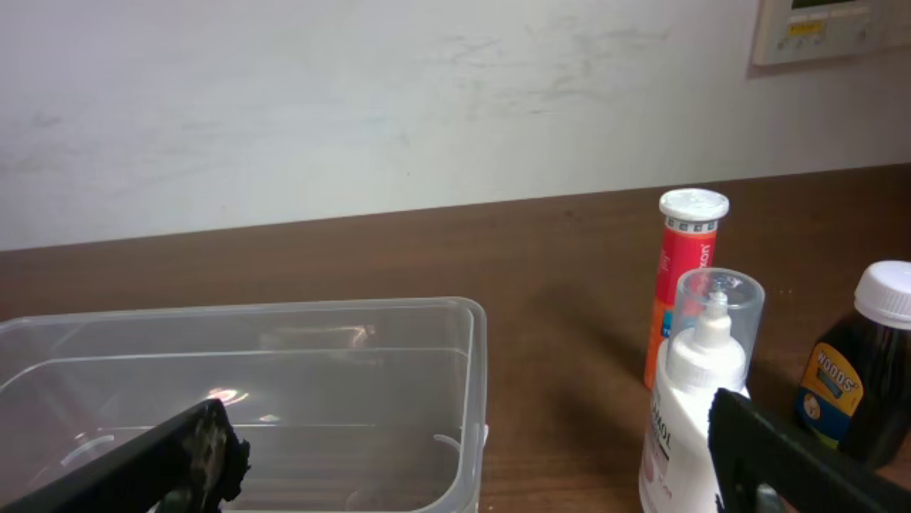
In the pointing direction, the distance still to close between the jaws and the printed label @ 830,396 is 12.2 centimetres.
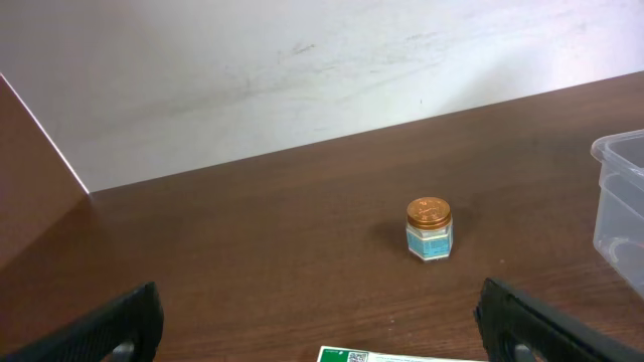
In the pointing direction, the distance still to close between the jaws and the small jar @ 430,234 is 17.7 centimetres.
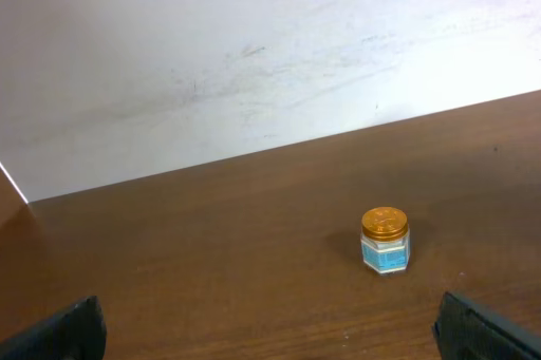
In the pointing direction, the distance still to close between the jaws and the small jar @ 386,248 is 17.7 centimetres.
